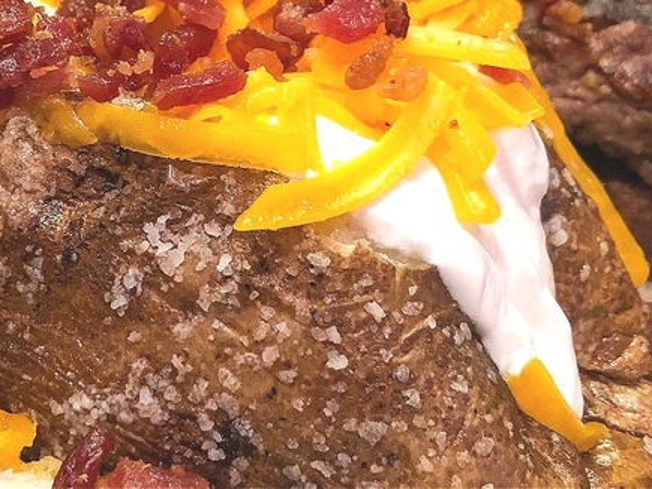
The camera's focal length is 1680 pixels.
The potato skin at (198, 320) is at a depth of 0.21 metres.
